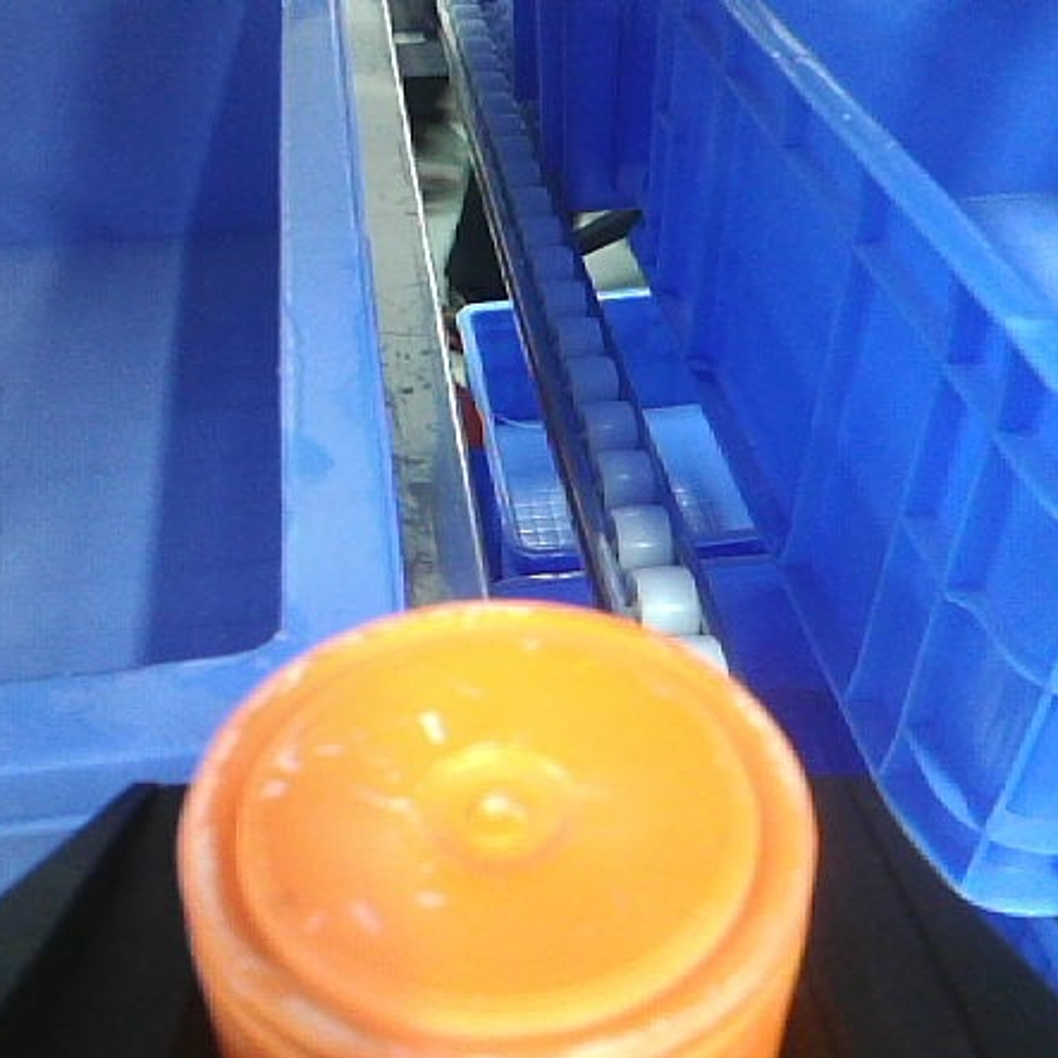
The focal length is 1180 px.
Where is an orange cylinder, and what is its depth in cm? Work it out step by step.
Position in the image: (500, 841)
Opposite edges: (182, 875), (810, 875)
Size in pixels = 810 - 182 = 628 px
Actual size ≈ 4.2 cm
Depth = focal length * actual size / size in pixels = 1180 * 4.2 / 628 = 7.9 cm
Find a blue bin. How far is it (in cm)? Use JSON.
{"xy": [70, 464], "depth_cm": 47.4}
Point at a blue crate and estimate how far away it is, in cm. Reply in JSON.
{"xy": [977, 323], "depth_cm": 28.3}
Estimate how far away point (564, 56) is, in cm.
58.5
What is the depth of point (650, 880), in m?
0.08
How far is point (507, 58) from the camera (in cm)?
79.8
